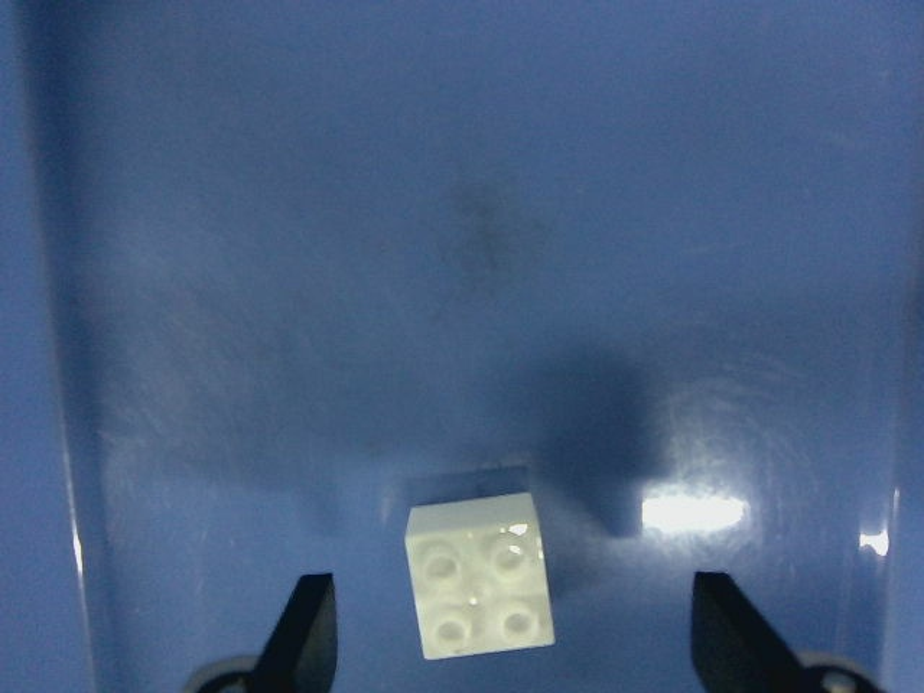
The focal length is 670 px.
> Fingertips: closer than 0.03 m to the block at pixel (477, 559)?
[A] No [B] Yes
B
